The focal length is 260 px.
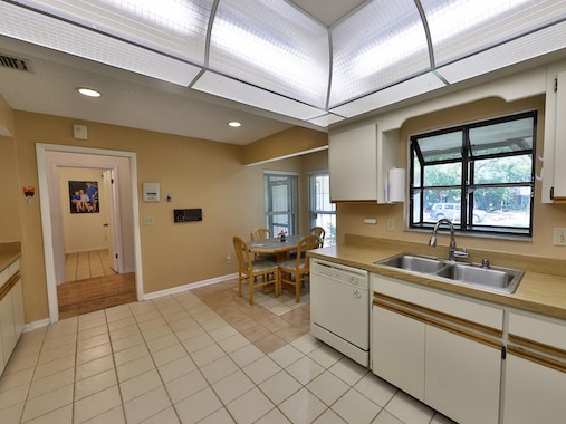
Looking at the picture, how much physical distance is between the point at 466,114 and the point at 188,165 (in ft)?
12.0

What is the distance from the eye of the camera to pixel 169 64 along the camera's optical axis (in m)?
1.61

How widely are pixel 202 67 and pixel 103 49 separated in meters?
0.49

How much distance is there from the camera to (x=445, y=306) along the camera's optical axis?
1.49 metres

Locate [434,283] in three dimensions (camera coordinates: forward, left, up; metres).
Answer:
(1.52, -0.96, -0.45)

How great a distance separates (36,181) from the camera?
315 centimetres

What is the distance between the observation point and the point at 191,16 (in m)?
1.43

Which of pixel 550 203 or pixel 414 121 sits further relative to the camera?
pixel 414 121

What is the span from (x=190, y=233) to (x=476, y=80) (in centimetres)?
398

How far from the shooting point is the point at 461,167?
6.86 feet

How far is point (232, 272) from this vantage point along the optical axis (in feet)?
15.4

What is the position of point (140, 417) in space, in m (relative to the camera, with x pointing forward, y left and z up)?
(1.81, 0.93, -1.37)

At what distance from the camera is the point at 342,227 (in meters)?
2.98

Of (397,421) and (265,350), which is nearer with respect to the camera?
(397,421)

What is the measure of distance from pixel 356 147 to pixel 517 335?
72.9 inches

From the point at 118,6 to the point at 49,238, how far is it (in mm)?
3011

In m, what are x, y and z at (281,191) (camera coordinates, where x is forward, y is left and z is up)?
(5.71, -0.02, 0.45)

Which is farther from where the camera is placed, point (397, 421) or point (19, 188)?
point (19, 188)

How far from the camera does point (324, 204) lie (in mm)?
5590

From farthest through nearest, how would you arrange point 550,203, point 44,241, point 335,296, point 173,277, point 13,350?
point 173,277 > point 44,241 > point 13,350 > point 335,296 > point 550,203

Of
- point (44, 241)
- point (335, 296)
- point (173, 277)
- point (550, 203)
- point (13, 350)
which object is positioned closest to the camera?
point (550, 203)

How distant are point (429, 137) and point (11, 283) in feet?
13.5

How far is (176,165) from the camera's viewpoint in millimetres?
4058
